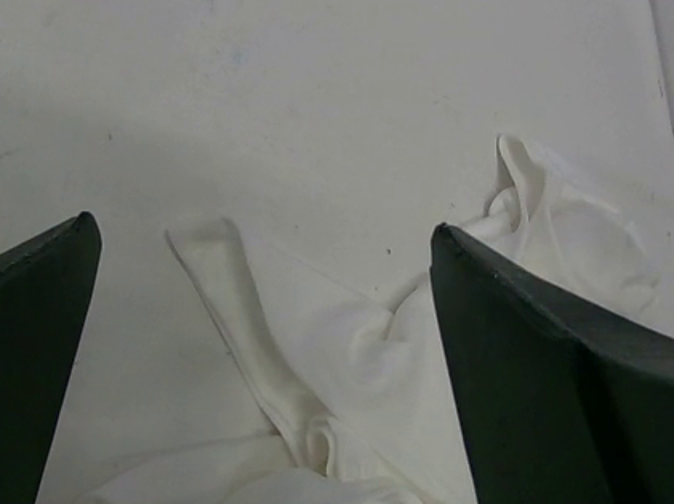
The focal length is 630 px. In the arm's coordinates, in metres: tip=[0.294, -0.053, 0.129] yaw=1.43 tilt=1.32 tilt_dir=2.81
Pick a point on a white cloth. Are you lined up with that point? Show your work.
White cloth: at (365, 461)
Where the gripper would land, going straight down: (89, 297)
Gap right in the picture ≈ 0.139 m
Gap up in the picture ≈ -0.061 m
Picture right, in the arm's axes = (cos(yaw), sin(yaw)) = (cos(1.43), sin(1.43)) = (0.140, 0.990)
Picture up, in the arm's axes = (-sin(yaw), cos(yaw)) = (-0.990, 0.140)
Move = gap right × picture right + gap up × picture up = 0.139 × (0.140, 0.990) + (-0.061) × (-0.990, 0.140) = (0.080, 0.129) m
New position = tip + move = (0.294, -0.053) + (0.080, 0.129) = (0.374, 0.076) m
Length of the move = √(0.080² + 0.129²) = 0.152 m
Lined up (within 0.02 m)? 0.152 ≥ 0.02, so no
